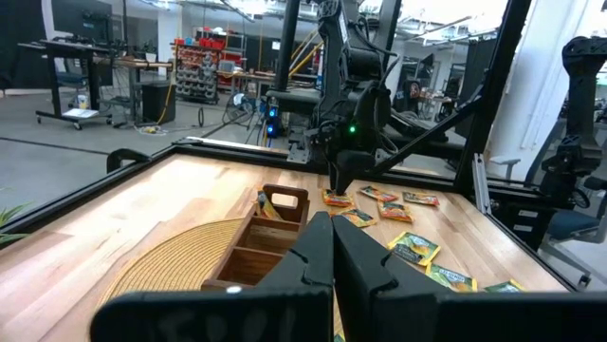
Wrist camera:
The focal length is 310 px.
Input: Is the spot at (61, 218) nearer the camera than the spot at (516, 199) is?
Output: yep
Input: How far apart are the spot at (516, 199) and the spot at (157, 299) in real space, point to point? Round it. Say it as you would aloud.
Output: one hundred fourteen centimetres
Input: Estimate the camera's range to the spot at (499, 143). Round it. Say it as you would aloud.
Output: three hundred sixty-two centimetres
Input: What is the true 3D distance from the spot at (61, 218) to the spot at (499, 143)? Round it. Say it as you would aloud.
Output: four hundred fifteen centimetres
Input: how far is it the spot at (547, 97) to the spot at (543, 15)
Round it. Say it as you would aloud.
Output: eighty-four centimetres
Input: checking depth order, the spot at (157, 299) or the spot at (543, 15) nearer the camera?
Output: the spot at (157, 299)
